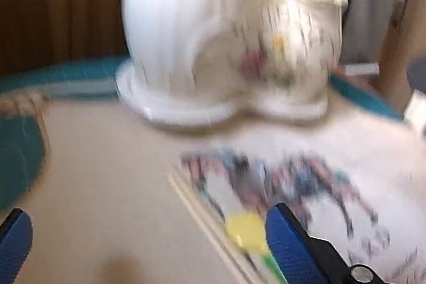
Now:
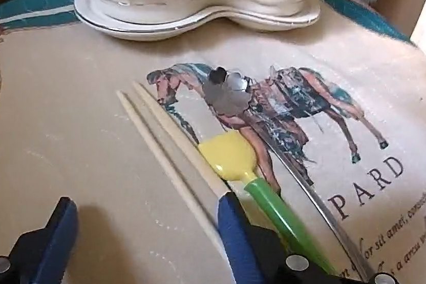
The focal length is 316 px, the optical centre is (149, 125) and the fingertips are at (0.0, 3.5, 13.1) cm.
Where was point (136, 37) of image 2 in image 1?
[175, 126]
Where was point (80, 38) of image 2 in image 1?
[121, 118]
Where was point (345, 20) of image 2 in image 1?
[349, 108]
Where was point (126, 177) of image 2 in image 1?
[164, 245]
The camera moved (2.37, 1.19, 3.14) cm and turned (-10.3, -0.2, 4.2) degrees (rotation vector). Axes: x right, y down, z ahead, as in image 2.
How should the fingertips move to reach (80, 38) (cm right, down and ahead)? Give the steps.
In image 1: (121, 118)
Lens distortion: small
Corrected for the turn = (121, 118) rotated by (10.3, 0.2, -4.2) degrees = (119, 62)
Disparity in x = 119 - 80 = 39 px
Pixels from centre = 119 - 149 = -30 px
Depth = (focal length * move right - pixels from centre * move ahead) / disparity = (316 * 2.37 - (-30) * 3.14) / 39 = (748.92 - (-94.2)) / 39 = 843.12 / 39 = 21.6 cm
Right of the camera ~ -4.9 cm
Down from the camera ~ -6.2 cm
From the fingertips = (right, down, depth) - fingertips = (-4.9, -6.2, 21.6) - (0.0, 3.5, 13.1) = (-4.9, -9.7, 8.5) cm
If I closed now, would that point be between the fingertips? no
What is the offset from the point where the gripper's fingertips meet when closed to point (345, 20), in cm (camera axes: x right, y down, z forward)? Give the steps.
In image 1: (349, 108)
Lens distortion: too large to triangulate
Depth ~ 23.9 cm
Right of the camera ~ 18.1 cm
Down from the camera ~ -9.7 cm
From the fingertips = (right, down, depth) - fingertips = (18.1, -9.7, 23.9) - (0.0, 3.5, 13.1) = (18.1, -13.2, 10.8) cm
If I closed now, would that point be between the fingertips? no
